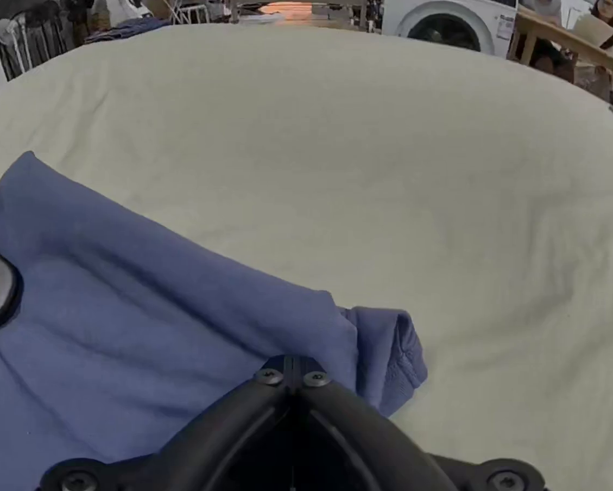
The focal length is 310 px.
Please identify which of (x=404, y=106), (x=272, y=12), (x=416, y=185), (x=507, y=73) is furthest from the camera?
(x=272, y=12)

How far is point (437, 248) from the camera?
0.18 m

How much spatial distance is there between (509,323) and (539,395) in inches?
1.74

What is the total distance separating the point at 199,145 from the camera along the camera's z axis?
24.9 cm

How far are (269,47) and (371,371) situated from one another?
602 millimetres

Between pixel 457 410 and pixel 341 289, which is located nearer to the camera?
pixel 457 410

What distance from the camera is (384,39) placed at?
0.69 meters

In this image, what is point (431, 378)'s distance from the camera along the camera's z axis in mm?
143

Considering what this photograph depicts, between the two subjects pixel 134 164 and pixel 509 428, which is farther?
pixel 134 164

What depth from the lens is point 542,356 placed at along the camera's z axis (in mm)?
130

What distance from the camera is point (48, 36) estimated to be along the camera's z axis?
8.751 feet

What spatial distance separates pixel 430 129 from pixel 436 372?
0.24 meters

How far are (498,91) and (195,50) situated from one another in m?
0.59

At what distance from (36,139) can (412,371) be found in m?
0.47

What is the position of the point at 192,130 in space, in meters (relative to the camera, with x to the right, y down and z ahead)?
(-0.109, -0.109, 0.269)

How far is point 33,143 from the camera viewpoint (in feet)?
0.87

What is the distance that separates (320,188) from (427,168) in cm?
9.5

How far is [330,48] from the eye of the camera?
542 millimetres

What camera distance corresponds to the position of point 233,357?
177 millimetres

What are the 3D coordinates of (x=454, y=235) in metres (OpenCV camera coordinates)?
(0.096, -0.005, 0.187)

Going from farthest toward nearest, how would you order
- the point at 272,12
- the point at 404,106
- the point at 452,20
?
1. the point at 272,12
2. the point at 452,20
3. the point at 404,106

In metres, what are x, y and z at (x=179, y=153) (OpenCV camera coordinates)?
(-0.108, -0.077, 0.240)

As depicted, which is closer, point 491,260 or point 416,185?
point 491,260
